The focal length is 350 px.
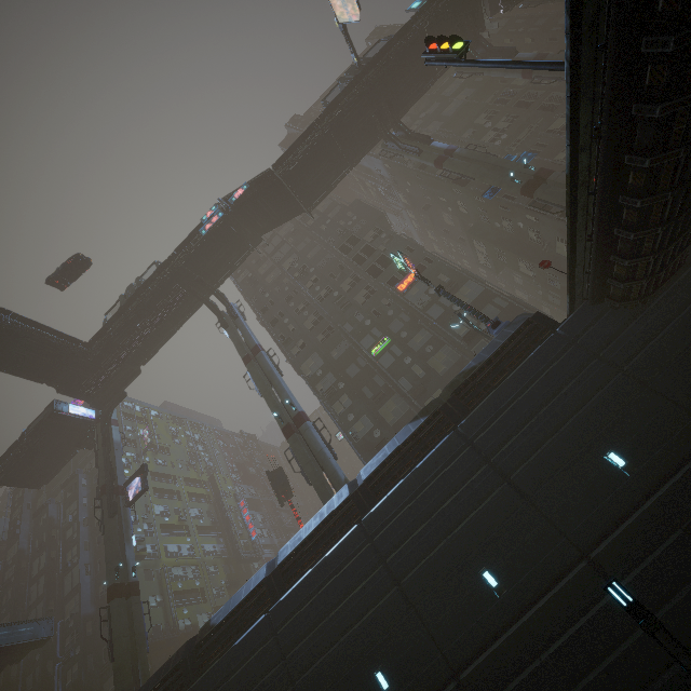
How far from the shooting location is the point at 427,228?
49.5 m

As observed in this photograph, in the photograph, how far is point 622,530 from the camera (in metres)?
11.2

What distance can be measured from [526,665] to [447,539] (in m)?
4.05

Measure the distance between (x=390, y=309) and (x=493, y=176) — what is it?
1415 cm

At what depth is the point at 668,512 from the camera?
1086 centimetres

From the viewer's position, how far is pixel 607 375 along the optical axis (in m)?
13.3

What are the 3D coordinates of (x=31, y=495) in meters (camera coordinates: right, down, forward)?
(-47.55, 22.67, 52.38)

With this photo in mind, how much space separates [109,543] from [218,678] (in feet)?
58.4

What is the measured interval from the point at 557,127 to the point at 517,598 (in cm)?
4029

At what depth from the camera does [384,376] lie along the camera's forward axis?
3148cm

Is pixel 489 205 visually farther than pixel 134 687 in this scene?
Yes

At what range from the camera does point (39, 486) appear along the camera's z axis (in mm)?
39250

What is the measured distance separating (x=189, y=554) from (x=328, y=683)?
41888 mm

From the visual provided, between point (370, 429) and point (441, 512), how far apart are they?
14.3m

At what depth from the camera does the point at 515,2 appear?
31172mm

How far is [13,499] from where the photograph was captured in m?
52.6

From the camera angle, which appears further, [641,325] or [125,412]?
[125,412]

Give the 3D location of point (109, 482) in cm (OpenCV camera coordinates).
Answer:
(-2121, 1228, 3106)

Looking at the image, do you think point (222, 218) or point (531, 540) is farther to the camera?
point (222, 218)

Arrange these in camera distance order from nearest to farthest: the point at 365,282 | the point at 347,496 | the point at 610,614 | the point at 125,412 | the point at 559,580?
the point at 610,614
the point at 559,580
the point at 347,496
the point at 365,282
the point at 125,412

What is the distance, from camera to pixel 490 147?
37.3 m

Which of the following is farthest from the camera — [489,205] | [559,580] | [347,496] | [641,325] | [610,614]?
[489,205]

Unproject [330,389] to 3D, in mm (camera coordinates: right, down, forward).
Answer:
(-1328, 3985, 31484)
